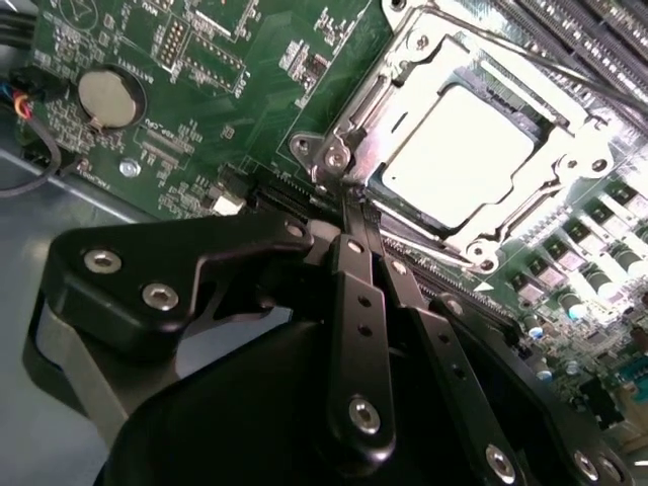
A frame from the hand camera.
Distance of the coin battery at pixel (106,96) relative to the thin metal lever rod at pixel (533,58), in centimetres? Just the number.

14.3

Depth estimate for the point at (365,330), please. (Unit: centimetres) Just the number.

8.6

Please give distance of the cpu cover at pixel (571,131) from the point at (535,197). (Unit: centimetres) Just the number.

2.6

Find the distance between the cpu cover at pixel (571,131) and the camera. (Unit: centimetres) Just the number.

13.9

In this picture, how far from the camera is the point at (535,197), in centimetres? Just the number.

15.0

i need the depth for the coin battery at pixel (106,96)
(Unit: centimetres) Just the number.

13.8

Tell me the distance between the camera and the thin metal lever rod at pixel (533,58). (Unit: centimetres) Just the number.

12.8

